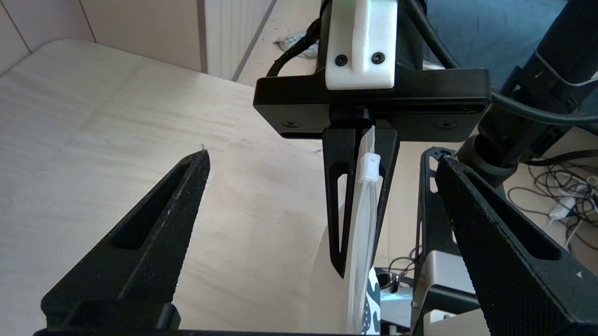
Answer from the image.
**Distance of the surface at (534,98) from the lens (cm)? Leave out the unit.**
35.5

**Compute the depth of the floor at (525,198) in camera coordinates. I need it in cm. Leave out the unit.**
138.0

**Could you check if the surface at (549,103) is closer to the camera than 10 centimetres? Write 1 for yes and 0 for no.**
0

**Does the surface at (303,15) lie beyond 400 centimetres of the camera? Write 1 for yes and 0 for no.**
0

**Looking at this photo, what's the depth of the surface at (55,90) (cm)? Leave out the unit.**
29.3

